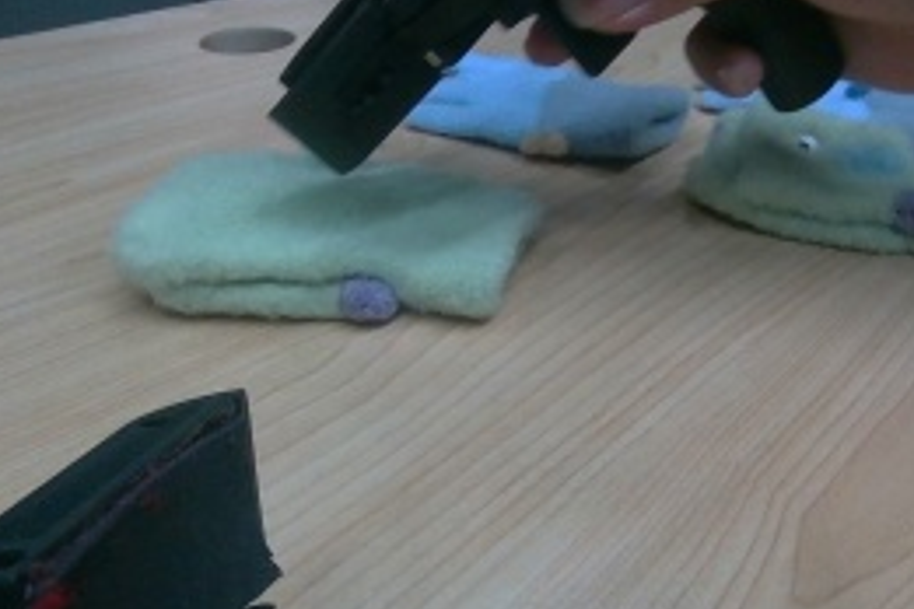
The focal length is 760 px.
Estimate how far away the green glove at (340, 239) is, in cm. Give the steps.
Real size ≈ 10.9 cm
Edge pixels: (122, 226), (524, 250)
Size in pixels = √((524 − 122)² + (250 − 226)²) = 403 px
Distance from the camera = focal length × real size / size in pixels = 760 × 10.9 / 403 = 20.6 cm
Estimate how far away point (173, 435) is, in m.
0.077
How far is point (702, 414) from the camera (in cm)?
19.0
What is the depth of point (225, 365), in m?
0.196
